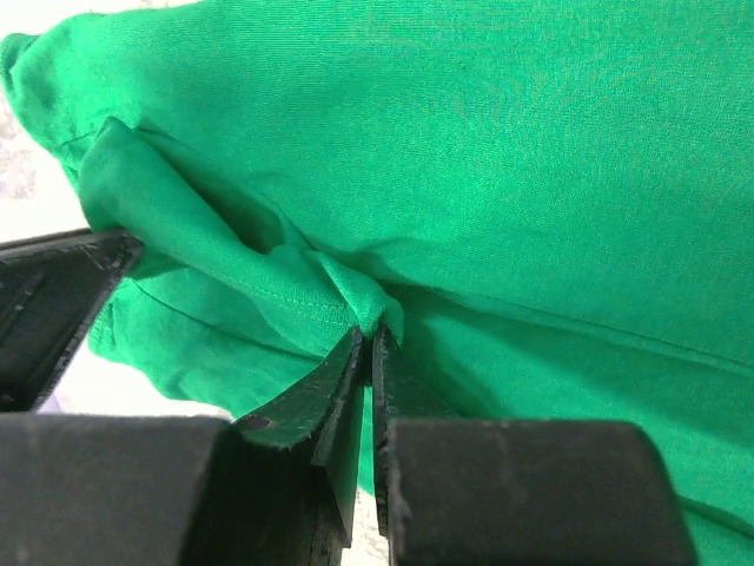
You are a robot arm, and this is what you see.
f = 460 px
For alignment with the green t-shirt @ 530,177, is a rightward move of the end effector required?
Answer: Yep.
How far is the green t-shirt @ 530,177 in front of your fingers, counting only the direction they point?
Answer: Approx. 1.8 cm.
